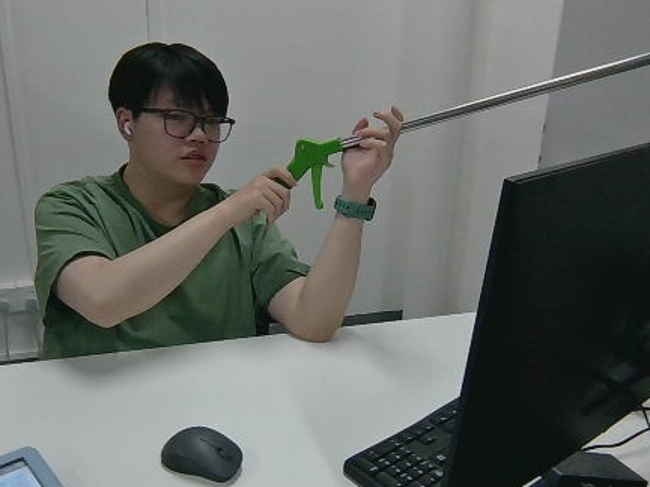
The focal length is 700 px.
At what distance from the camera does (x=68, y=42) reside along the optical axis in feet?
6.776

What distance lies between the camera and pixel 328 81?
7.758ft

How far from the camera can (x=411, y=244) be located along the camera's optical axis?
2371 mm

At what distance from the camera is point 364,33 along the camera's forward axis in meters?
2.346

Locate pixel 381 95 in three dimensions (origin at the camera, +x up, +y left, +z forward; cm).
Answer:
(51.2, -19.5, 243.9)

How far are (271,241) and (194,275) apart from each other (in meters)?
0.161

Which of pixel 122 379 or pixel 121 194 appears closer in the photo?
pixel 122 379

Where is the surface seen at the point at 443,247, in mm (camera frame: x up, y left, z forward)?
(-13, -400, 2370)

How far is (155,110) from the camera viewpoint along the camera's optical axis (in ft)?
3.570

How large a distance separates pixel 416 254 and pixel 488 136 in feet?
1.543

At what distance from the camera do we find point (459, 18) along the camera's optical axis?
81.13 inches

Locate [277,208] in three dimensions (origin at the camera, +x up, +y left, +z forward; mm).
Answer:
(56, 76, 1115)

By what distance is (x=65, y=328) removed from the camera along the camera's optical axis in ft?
3.707

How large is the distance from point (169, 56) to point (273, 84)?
1240 millimetres

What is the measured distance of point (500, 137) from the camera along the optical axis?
2.058m

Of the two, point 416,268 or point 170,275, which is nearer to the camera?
point 170,275

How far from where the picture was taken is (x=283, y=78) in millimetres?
2313

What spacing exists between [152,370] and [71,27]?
136.5cm

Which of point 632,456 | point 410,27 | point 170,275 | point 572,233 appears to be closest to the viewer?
point 572,233

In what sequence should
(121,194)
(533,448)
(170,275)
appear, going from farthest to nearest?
(121,194) > (170,275) > (533,448)

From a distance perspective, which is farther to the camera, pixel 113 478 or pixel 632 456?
pixel 632 456

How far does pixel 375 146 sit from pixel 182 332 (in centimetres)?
45.9

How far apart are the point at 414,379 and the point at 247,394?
0.260 metres
